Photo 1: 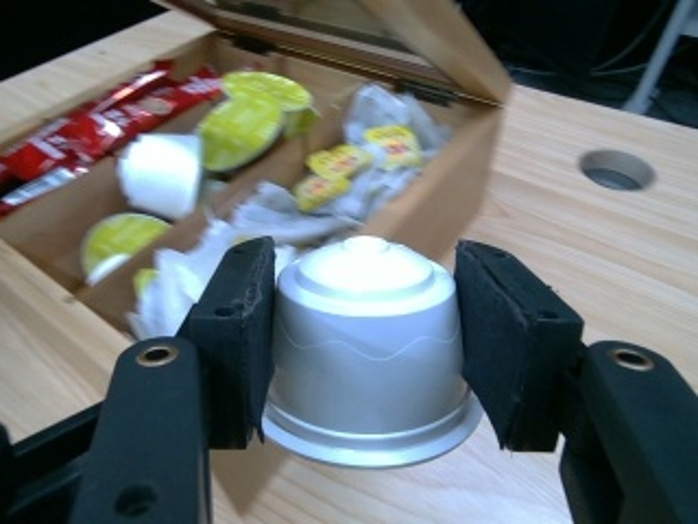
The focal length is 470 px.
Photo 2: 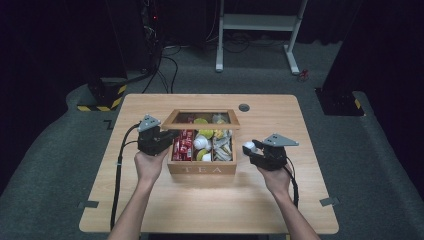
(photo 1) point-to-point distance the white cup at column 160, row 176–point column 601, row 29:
150.4 cm
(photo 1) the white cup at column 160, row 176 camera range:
22.3 cm
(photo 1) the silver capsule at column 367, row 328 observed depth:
7.7 cm
